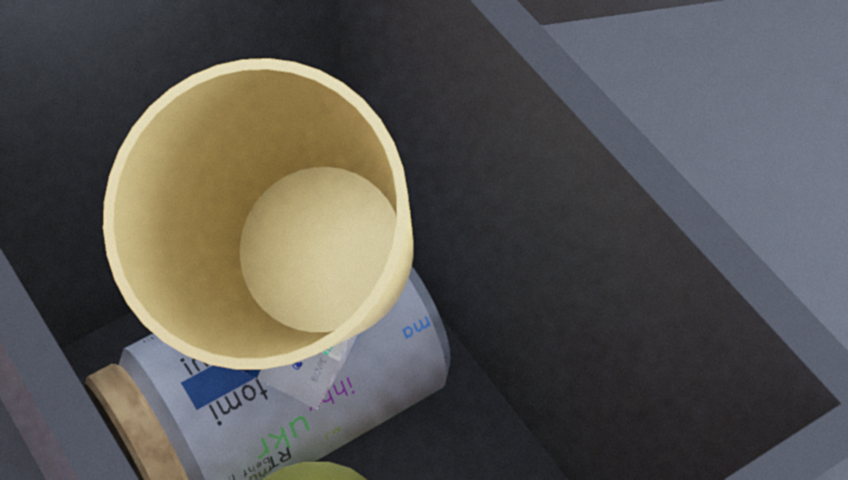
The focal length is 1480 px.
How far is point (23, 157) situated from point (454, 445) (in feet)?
0.721

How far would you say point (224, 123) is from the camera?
1.520ft

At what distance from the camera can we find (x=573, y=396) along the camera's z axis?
23.00 inches

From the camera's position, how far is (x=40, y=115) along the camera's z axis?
555mm

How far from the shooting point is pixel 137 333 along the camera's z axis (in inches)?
26.58

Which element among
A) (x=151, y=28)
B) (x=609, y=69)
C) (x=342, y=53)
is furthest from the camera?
(x=609, y=69)

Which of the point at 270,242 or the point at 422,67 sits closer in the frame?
the point at 270,242

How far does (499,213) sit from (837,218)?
0.232 m

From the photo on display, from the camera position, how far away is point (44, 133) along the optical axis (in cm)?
56.3

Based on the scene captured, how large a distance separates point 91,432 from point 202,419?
16.1cm

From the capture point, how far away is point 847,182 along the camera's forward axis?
2.397 ft

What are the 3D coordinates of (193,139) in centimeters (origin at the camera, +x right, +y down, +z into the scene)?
(-7.2, -3.1, 46.0)

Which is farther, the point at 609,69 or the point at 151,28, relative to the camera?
the point at 609,69

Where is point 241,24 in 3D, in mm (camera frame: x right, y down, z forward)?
(-72, -85, 582)

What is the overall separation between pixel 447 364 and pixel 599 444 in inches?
2.84

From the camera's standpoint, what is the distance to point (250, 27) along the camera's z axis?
58.7 cm

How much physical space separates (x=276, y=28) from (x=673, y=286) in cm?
21.4

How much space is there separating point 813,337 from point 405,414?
263 mm

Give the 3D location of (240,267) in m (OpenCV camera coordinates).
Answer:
(-0.064, 0.010, 0.513)

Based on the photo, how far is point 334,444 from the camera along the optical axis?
601mm

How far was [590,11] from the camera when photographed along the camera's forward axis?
3.318 ft

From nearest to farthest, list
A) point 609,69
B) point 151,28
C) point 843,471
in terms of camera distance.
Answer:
point 843,471 < point 151,28 < point 609,69
